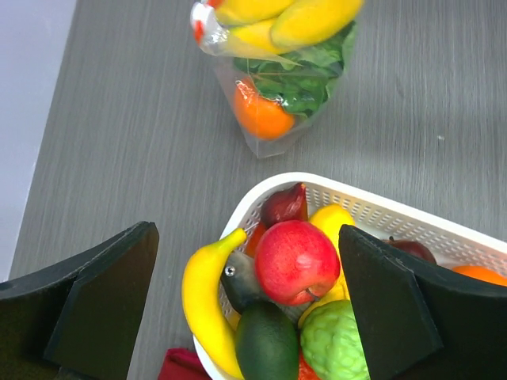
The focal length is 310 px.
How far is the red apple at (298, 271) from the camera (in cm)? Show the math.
Physical span: about 7.8 cm
Endpoints: (283, 222), (308, 303)
Span in pixels = sqrt((308 - 283)^2 + (303 - 222)^2) = 85 px
Depth = focal length * physical span / span in pixels = 310 * 7.8 / 85 = 28.4 cm
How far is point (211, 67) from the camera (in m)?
0.483
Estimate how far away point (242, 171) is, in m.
0.442
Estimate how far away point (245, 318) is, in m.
0.286
